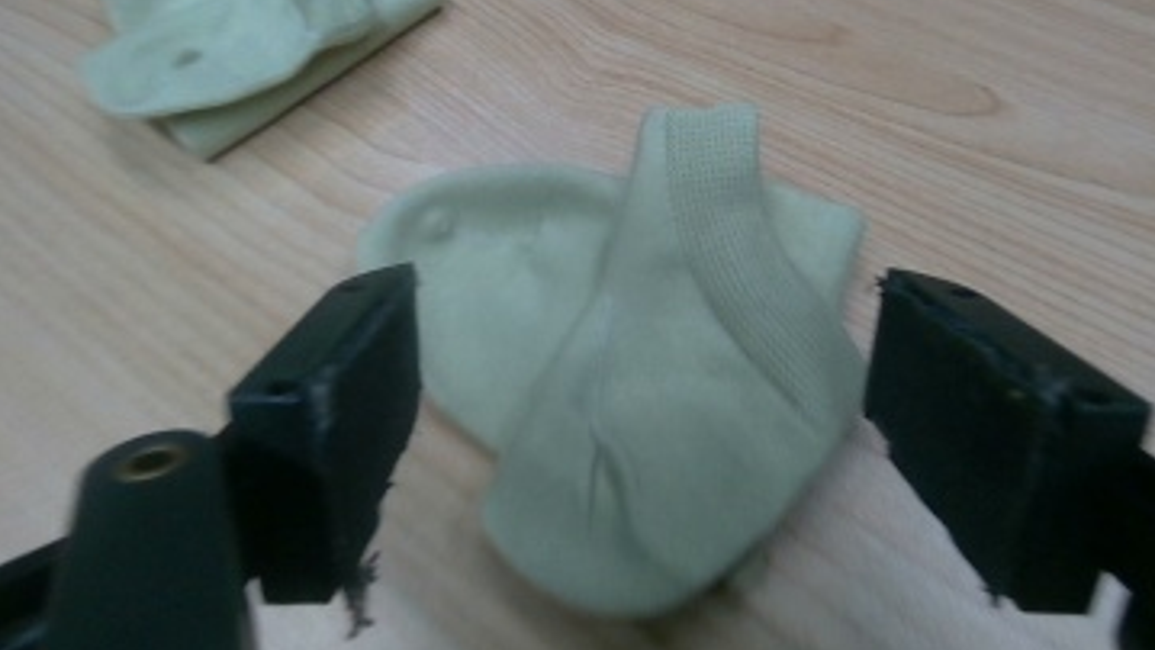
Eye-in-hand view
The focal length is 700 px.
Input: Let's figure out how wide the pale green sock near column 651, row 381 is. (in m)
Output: It's about 0.083 metres across.
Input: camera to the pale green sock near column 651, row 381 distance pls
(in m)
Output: Its depth is about 0.124 metres.
